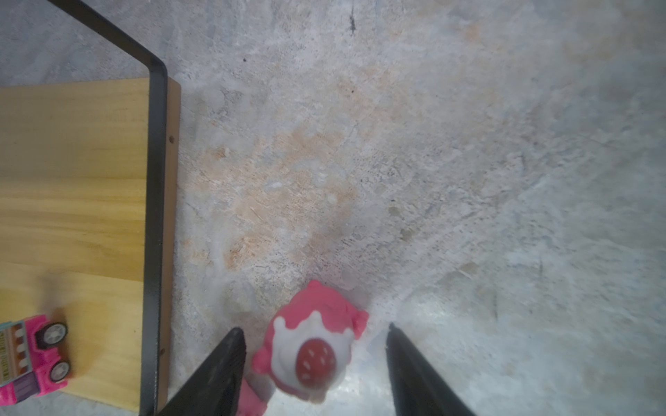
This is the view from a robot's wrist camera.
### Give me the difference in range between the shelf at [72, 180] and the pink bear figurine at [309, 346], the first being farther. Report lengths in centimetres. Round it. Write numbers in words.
Eight centimetres.

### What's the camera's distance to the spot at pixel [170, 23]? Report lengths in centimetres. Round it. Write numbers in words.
Sixteen centimetres.

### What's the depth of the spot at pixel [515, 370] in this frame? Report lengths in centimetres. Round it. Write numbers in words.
Twelve centimetres.

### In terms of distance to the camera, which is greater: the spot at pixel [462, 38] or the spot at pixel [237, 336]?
The spot at pixel [462, 38].

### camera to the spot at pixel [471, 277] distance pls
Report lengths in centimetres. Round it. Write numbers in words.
Twelve centimetres.

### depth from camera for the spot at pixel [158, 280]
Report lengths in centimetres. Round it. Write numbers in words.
Fourteen centimetres.

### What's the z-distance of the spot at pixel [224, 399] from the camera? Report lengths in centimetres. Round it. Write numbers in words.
Eight centimetres.

